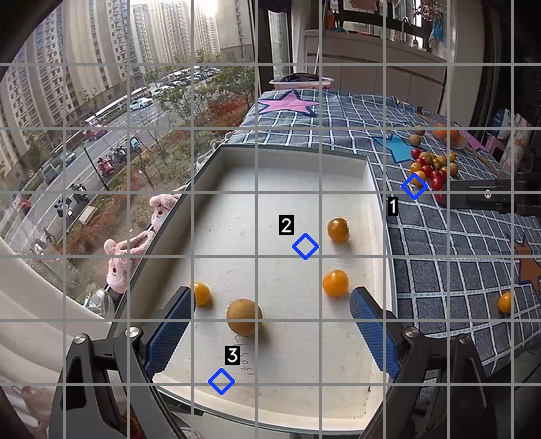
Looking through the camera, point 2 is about 197 mm away.
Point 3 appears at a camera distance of 123 mm.
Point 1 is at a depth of 252 mm.
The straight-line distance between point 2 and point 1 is 203 mm.
